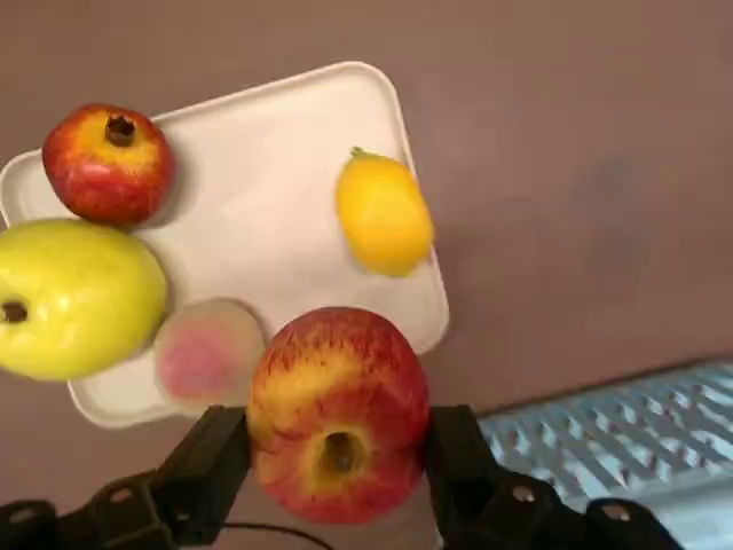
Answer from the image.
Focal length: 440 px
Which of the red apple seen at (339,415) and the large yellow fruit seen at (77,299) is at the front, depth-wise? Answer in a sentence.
In the depth comparison of the red apple seen at (339,415) and the large yellow fruit seen at (77,299), the closer one is the red apple.
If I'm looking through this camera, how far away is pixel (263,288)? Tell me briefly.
Pixel (263,288) is at a depth of 13.7 in.
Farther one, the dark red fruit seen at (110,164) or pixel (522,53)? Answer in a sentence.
Between the dark red fruit seen at (110,164) and pixel (522,53), the more distant from the lens is pixel (522,53).
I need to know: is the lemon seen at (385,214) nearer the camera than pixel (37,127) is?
yes
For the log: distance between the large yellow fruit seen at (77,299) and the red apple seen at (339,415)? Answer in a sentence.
The distance from the large yellow fruit seen at (77,299) to the red apple seen at (339,415) is 8.8 in.
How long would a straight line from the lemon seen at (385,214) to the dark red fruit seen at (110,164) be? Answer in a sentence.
Measured in 3D, the distance from the lemon seen at (385,214) to the dark red fruit seen at (110,164) is 6.8 in.
